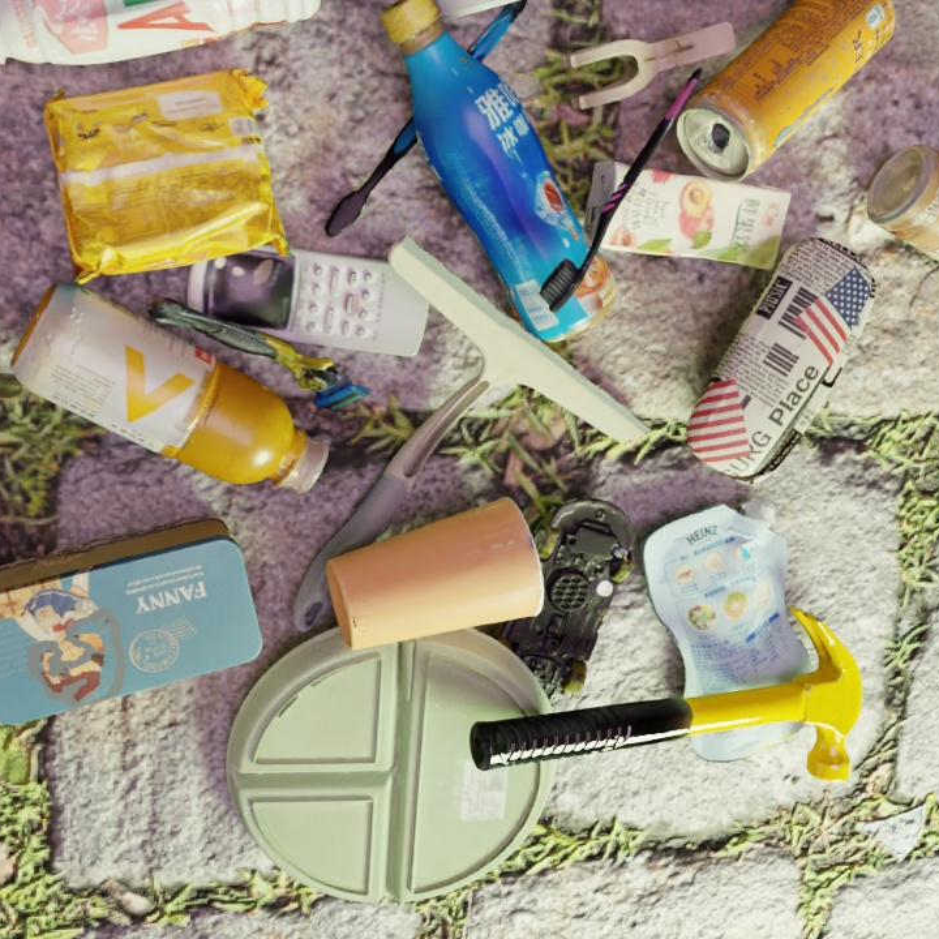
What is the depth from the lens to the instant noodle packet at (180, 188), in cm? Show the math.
Opposite edges: (59, 189), (268, 161)
Actual size across the line of sight ~ 12.0 cm
Apparent size = sqrt((268 - 59)**2 + (189 - 161)**2) = 211 px
Focal length ~ 1200 px
Depth = focal length * actual size / apparent size = 1200 * 12.0 / 211 = 68.2 cm
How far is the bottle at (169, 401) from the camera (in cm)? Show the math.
Opposite edges: (28, 327), (322, 473)
Actual size across the line of sight ~ 19.5 cm
Apparent size = sqrt((322 - 28)**2 + (473 - 327)**2) = 328 px
Depth = focal length * actual size / apparent size = 1200 * 19.5 / 328 = 71.3 cm
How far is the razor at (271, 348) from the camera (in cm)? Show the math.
Opposite edges: (161, 298), (356, 401)
Actual size across the line of sight ~ 13.3 cm
Apparent size = sqrt((356 - 161)**2 + (401 - 298)**2) = 221 px
Depth = focal length * actual size / apparent size = 1200 * 13.3 / 221 = 72.2 cm
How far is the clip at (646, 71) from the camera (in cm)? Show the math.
Opposite edges: (571, 66), (732, 26)
Actual size across the line of sight ~ 10.2 cm
Apparent size = sqrt((732 - 571)**2 + (66 - 26)**2) = 166 px
Depth = focal length * actual size / apparent size = 1200 * 10.2 / 166 = 73.7 cm
